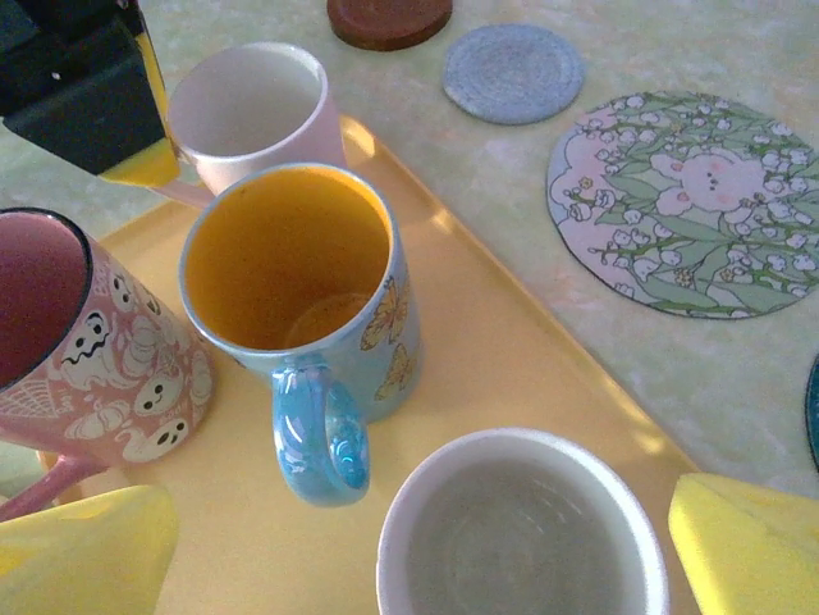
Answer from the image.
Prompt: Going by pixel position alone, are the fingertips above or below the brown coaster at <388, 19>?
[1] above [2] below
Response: [2]

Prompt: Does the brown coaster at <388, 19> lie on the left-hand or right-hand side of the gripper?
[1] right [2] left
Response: [2]

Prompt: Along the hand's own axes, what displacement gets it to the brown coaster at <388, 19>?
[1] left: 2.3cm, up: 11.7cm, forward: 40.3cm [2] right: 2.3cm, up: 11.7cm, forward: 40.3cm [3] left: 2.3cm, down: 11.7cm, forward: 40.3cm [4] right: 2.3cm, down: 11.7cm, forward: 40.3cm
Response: [1]

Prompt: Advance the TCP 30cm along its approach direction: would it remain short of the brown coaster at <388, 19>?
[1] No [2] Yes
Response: [2]

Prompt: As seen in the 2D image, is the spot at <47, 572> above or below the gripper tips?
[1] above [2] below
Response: [2]

